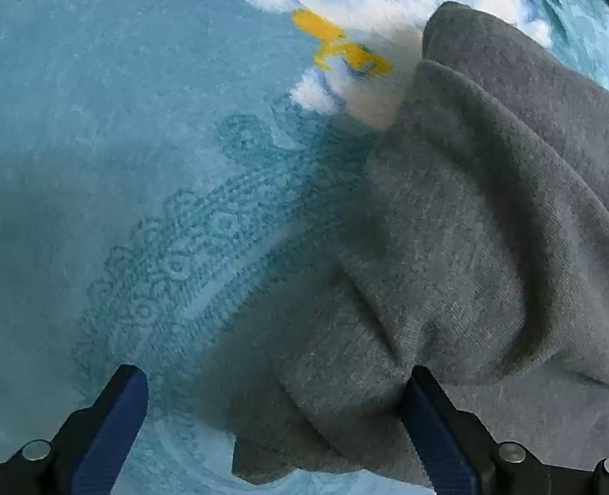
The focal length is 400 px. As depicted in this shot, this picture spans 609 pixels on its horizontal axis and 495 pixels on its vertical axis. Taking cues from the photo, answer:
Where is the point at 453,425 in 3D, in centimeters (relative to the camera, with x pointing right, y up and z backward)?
(3.6, -4.1, -8.3)

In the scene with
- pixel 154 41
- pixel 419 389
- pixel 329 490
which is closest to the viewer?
pixel 419 389

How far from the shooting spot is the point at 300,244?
15.4 cm

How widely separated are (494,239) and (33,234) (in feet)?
0.525

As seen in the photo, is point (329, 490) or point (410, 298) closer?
point (410, 298)

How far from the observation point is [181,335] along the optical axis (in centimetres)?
14.8

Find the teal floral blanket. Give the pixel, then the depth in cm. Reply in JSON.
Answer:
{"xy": [3, 99], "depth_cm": 11.3}

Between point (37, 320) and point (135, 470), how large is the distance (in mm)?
84

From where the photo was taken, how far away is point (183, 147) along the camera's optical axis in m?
0.136

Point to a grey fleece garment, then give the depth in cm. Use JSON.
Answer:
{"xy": [507, 222], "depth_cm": 10.9}

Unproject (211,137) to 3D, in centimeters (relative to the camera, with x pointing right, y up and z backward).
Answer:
(-3.3, 4.0, -13.8)

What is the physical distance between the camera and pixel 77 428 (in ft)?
0.241

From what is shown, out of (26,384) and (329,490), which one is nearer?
(26,384)

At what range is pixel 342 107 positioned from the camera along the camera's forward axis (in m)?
0.149

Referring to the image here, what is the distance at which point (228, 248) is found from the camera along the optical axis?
0.481ft

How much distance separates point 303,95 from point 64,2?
0.340ft

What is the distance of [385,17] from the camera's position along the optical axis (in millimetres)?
146

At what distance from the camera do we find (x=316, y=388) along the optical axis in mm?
106

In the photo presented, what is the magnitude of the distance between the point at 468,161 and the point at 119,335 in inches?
5.51
